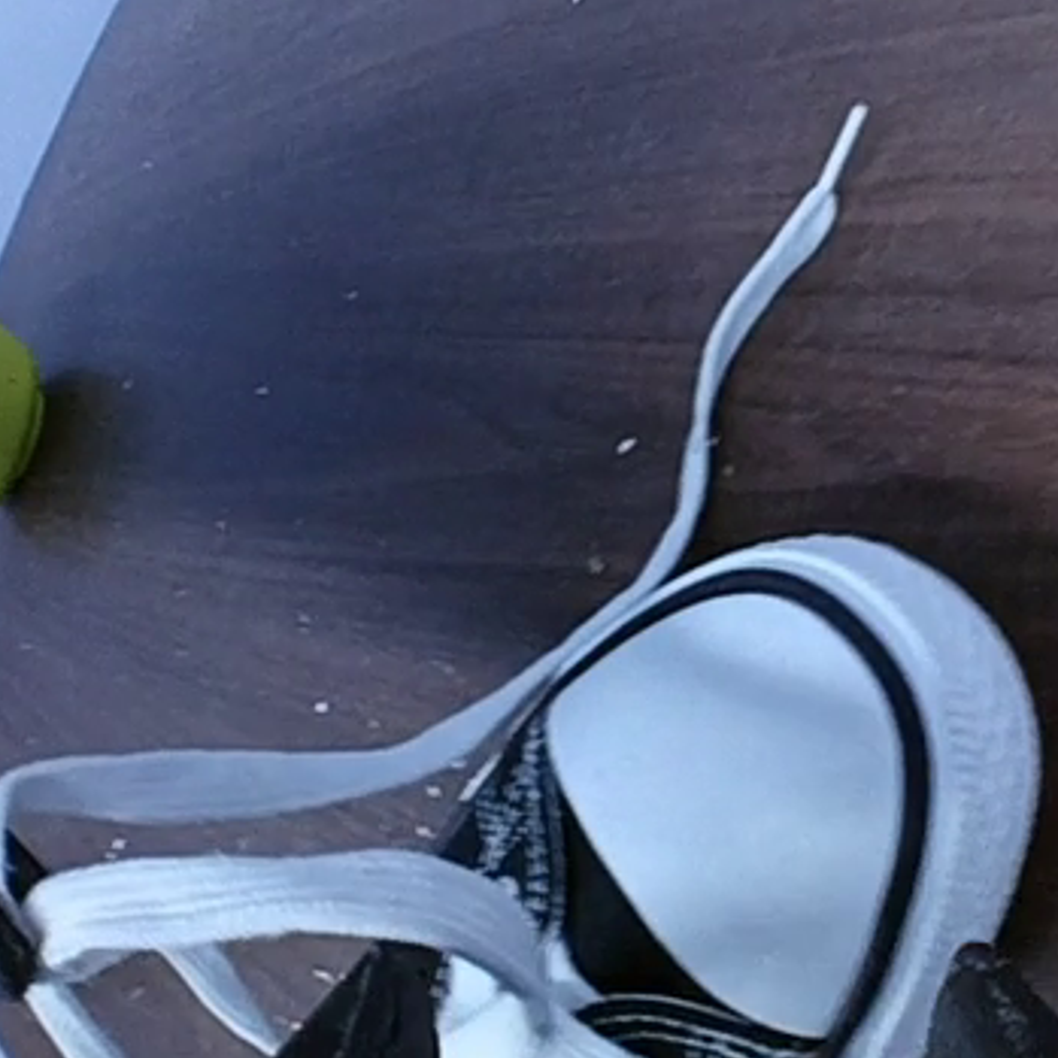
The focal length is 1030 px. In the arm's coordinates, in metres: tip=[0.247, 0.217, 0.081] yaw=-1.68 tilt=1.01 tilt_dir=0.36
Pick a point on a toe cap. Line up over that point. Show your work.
Toe cap: pixel (738, 792)
Spot straight below the gripper: (827, 978)
Gap right in the picture ~ -0.009 m
Gap up in the picture ~ 0.025 m
Picture right, in the arm's axes = (cos(yaw), sin(yaw)) = (cos(-1.68), sin(-1.68)) = (-0.109, -0.994)
Picture up, in the arm's axes = (-sin(yaw), cos(yaw)) = (0.994, -0.109)
Move = gap right * picture right + gap up * picture up = -0.009 * (-0.109, -0.994) + 0.025 * (0.994, -0.109) = (0.026, 0.006) m
Target = tip + move = (0.247, 0.217) + (0.026, 0.006) = (0.273, 0.223) m
Distance to move = sqrt(0.026**2 + 0.006**2) = 0.027 m
Lined up before the move (within 0.02 m)? 0.027 >= 0.02, so no
